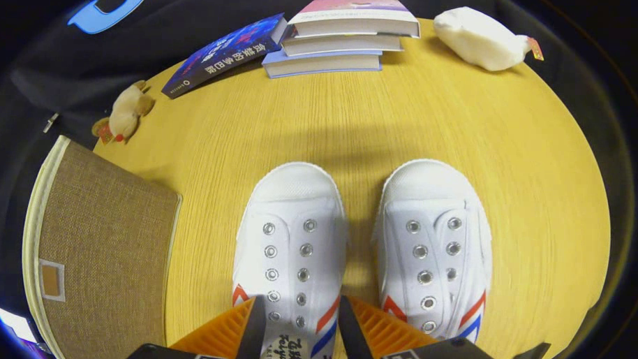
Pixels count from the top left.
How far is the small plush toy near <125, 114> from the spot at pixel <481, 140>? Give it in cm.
Estimated: 65.2 centimeters.

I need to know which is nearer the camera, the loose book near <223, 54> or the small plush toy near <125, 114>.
That's the loose book.

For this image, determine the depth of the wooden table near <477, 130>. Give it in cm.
Its depth is about 20.7 centimeters.

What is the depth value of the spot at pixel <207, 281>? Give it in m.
About 0.198 meters from the camera.

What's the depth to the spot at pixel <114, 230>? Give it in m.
I'd say 0.153 meters.

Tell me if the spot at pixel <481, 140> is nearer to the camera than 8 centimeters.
No.

